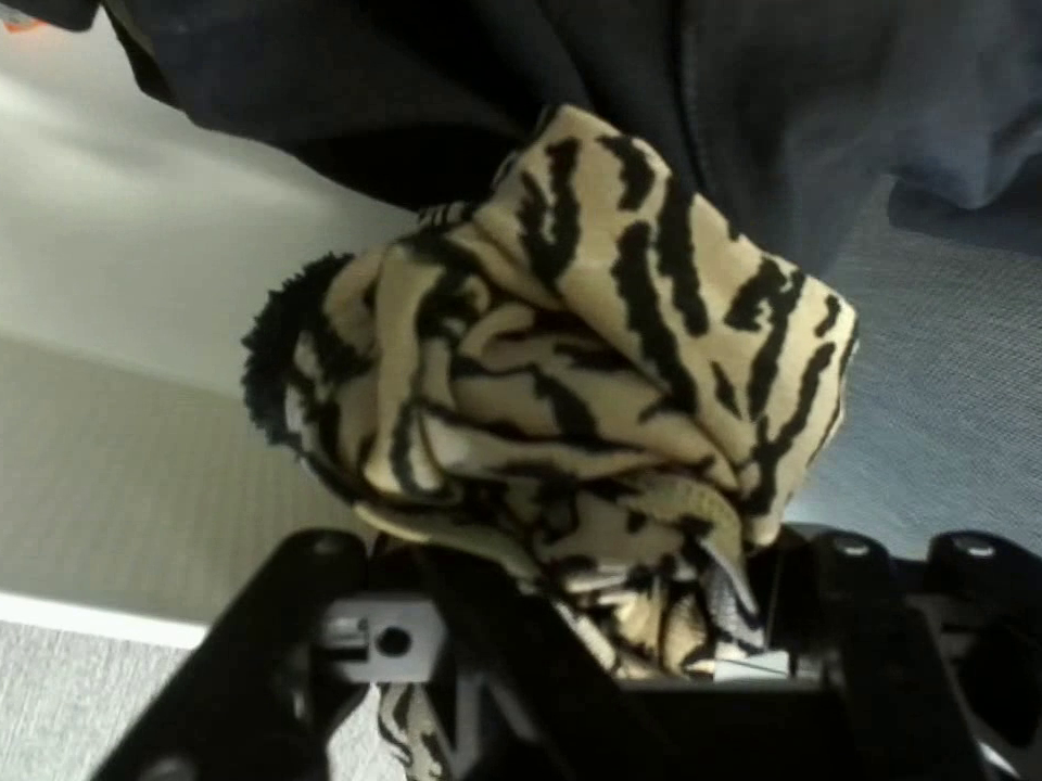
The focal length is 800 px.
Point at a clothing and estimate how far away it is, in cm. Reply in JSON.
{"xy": [548, 378], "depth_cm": 10.9}
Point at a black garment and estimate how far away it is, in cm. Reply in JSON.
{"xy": [795, 99], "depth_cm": 14.6}
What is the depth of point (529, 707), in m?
0.085
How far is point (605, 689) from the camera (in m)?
0.086
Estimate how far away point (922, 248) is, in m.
0.394
